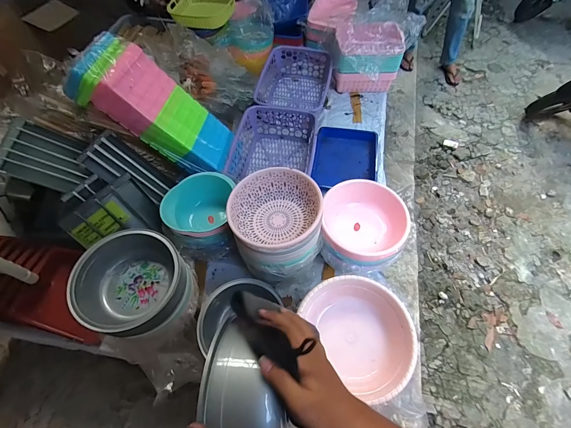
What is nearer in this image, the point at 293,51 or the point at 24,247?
the point at 24,247

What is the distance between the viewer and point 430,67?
2.048m

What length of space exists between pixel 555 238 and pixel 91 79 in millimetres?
2104

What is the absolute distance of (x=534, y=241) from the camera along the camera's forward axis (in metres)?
1.457

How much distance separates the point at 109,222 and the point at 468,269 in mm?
1571

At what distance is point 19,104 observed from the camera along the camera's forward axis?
82.9 centimetres

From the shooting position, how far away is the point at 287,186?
32.22 inches

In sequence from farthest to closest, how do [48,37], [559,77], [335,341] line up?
1. [559,77]
2. [48,37]
3. [335,341]

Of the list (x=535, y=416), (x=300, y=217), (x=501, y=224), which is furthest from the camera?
(x=501, y=224)

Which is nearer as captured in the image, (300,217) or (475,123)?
(300,217)

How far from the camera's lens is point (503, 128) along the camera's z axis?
1791mm

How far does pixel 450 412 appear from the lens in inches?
43.61

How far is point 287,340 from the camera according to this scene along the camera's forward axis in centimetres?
33.7

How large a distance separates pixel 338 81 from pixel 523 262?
1268mm

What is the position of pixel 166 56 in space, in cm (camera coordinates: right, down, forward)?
(-43.8, -58.3, 105.4)

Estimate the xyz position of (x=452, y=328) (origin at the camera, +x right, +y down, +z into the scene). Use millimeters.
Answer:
(733, 503, 1251)

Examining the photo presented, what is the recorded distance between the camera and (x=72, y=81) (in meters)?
0.805

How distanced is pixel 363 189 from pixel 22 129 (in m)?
1.019

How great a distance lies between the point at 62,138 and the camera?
886mm

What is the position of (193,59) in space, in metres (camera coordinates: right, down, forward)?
(-0.353, -0.596, 1.099)

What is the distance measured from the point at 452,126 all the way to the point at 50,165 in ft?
6.743

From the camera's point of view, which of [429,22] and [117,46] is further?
[429,22]

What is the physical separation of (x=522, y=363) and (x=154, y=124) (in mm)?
1686
